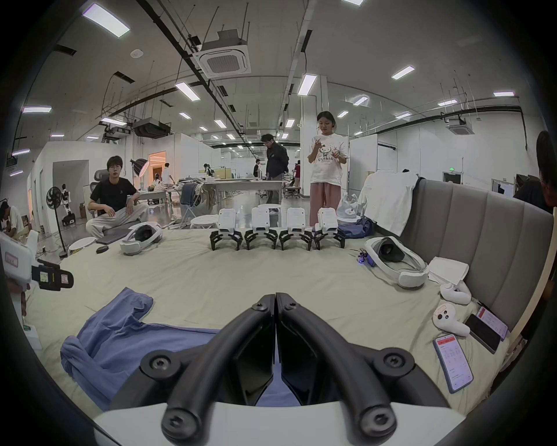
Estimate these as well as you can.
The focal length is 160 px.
(1) distance from camera to the spot at pixel [203, 99]? [centimetres]
Solution: 509 cm
(2) How far into the scene is the spot at pixel [310, 120], counting from the camera? [centimetres]
Solution: 536 cm
(3) Let me know the depth of the spot at pixel [251, 101]. [centimetres]
Solution: 603 cm
(4) How far is the spot at pixel [237, 126] from me, looking through this camera? [centimetres]
Solution: 727 cm
(5) The spot at pixel [221, 149] and the spot at pixel [203, 99]: distance? [centimetres]
Solution: 275 cm
(6) Checking: how far is the spot at pixel [310, 120] from the spot at pixel [165, 126]? [centimetres]
Solution: 615 cm
(7) Check whether the spot at pixel [391, 295] lies at a greater depth than the spot at pixel [165, 126].
Solution: No
